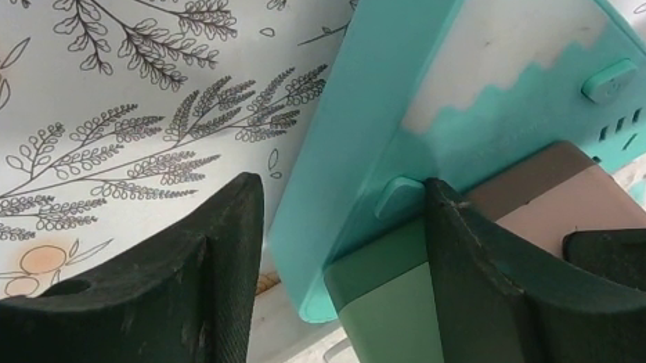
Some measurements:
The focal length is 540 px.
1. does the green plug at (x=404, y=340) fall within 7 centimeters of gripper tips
yep
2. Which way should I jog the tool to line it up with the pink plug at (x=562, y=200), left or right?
right
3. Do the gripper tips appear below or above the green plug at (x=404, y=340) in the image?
above
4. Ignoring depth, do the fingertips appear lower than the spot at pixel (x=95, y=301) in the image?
nope
